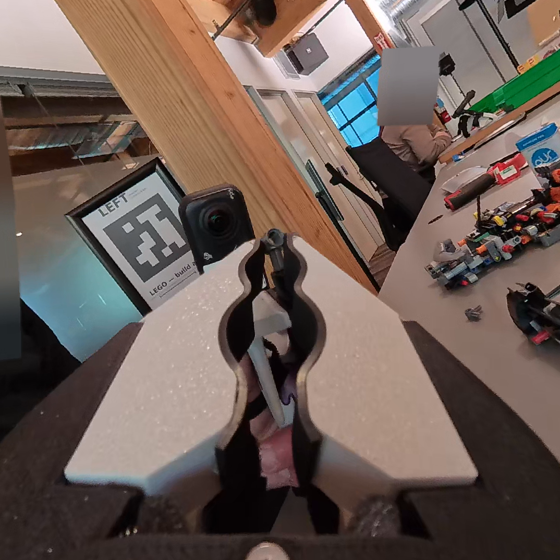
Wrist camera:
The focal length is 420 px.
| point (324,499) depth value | 0.264 m. |
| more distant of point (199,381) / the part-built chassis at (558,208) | The part-built chassis at (558,208). |
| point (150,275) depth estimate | 0.964 m. |
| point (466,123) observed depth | 1.887 m. |
